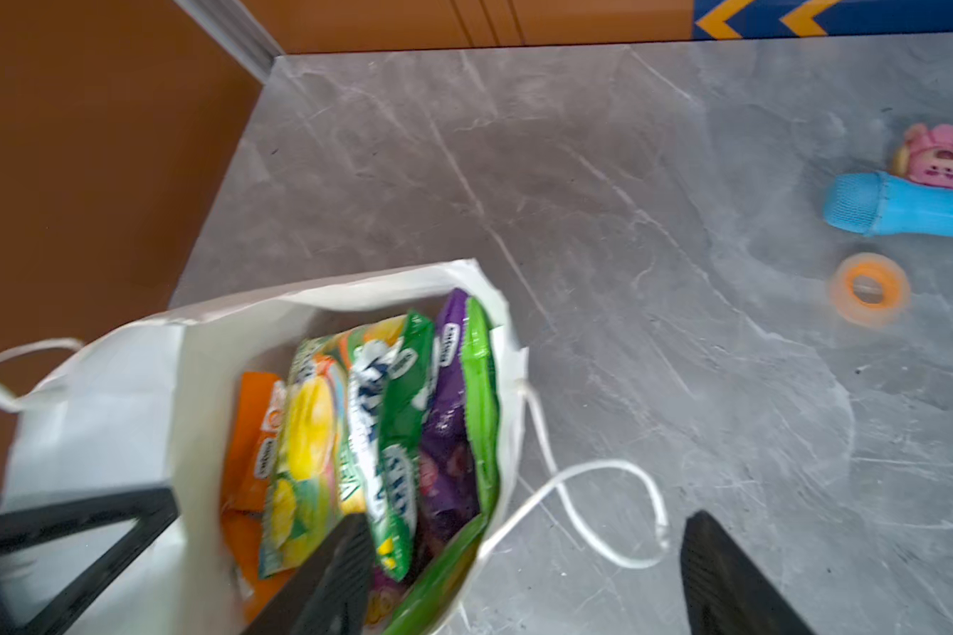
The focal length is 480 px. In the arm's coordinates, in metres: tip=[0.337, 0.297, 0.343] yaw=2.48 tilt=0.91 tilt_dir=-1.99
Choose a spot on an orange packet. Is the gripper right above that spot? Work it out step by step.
Orange packet: at (248, 468)
Spot straight below the gripper: (639, 497)
Error right in the picture: about -0.210 m
Error up in the picture: about 0.019 m
Picture right, in the arm's axes = (cos(yaw), sin(yaw)) = (cos(2.48), sin(2.48)) = (-0.789, 0.614)
Picture up, in the arm's axes = (-sin(yaw), cos(yaw)) = (-0.614, -0.789)
Move = error right * picture right + error up * picture up = -0.210 * (-0.789, 0.614) + 0.019 * (-0.614, -0.789) = (0.154, -0.144) m
Goal = tip + move = (0.337, 0.297) + (0.154, -0.144) = (0.491, 0.153) m
Distance to move = sqrt(0.154^2 + (-0.144)^2) = 0.211 m
Lined up (within 0.02 m)? 0.211 >= 0.02, so no
